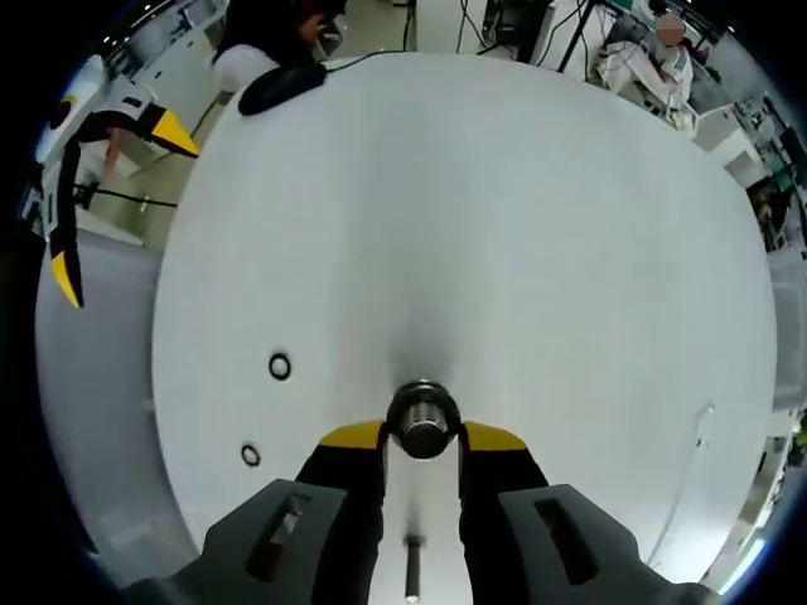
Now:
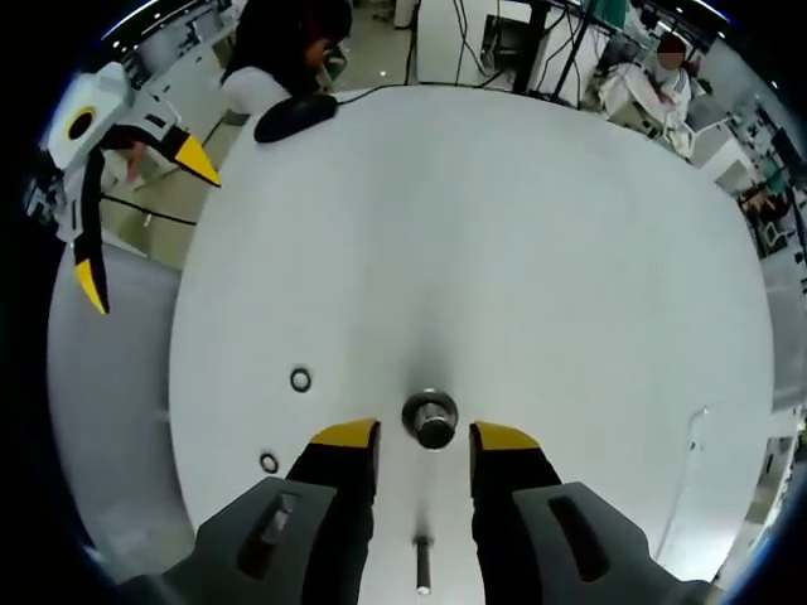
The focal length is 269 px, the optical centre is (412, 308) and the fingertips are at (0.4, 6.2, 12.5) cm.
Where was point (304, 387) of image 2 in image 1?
[284, 374]
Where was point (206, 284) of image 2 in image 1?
[186, 266]
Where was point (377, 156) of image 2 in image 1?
[370, 123]
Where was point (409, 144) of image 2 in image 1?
[404, 110]
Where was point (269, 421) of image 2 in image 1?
[250, 410]
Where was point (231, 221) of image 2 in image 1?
[213, 197]
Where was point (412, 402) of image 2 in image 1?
[403, 399]
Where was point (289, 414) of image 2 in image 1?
[269, 402]
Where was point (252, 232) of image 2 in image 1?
[235, 208]
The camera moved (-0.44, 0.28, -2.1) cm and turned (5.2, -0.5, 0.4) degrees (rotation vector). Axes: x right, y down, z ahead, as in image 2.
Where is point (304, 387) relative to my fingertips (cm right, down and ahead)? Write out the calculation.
Match in image 1: (284, 374)
Lens distortion: too large to triangulate
Depth by eye: about 18.1 cm
Right of the camera: about -8.0 cm
Down from the camera: about 5.8 cm
Offset = (right, down, depth) - fingertips = (-8.0, 5.8, 18.1) - (0.4, 6.2, 12.5) = (-8.4, -0.4, 5.6) cm
Between the fingers? no
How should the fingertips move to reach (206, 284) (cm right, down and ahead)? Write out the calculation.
Match in image 1: (186, 266)
Lens distortion: too large to triangulate
Depth by eye: about 20.5 cm
Right of the camera: about -20.2 cm
Down from the camera: about -2.4 cm
Offset = (right, down, depth) - fingertips = (-20.2, -2.4, 20.5) - (0.4, 6.2, 12.5) = (-20.6, -8.6, 8.0) cm
Between the fingers? no
